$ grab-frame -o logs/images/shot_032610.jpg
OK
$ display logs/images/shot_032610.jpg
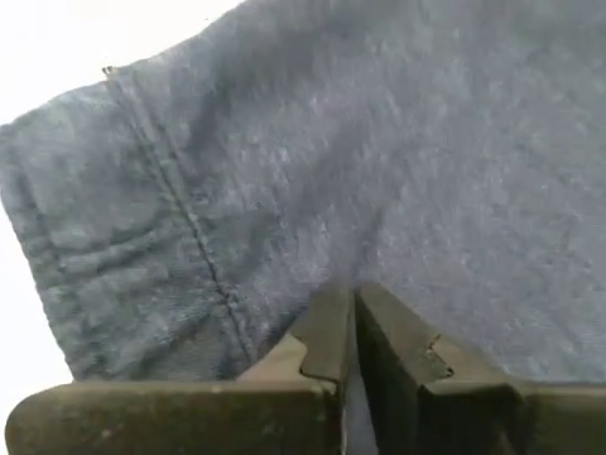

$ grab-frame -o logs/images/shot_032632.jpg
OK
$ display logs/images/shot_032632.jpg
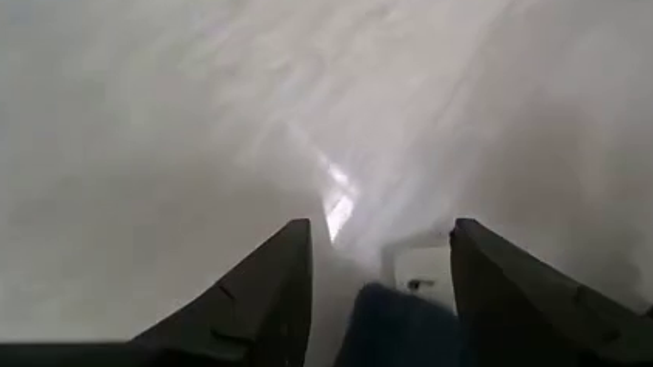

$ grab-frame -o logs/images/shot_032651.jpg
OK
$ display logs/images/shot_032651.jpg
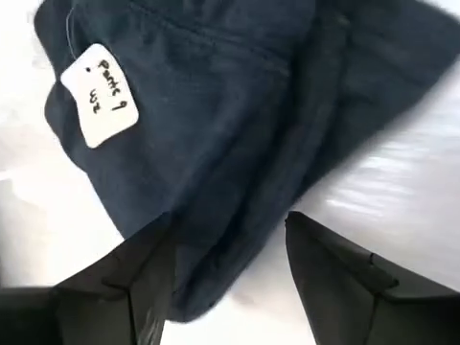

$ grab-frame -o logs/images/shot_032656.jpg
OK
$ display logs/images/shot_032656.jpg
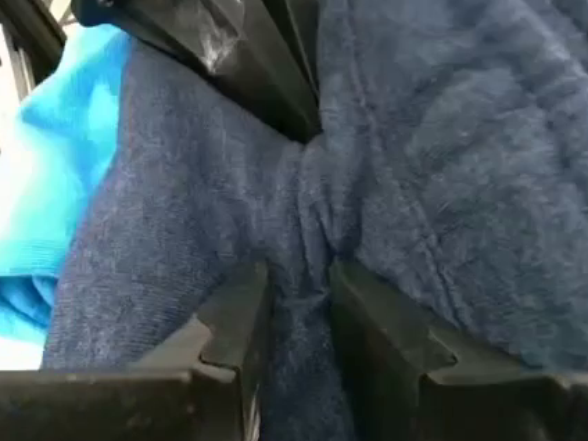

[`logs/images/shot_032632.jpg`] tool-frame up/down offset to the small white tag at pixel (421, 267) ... 4.7 cm down.
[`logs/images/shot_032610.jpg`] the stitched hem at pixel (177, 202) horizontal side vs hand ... Left.
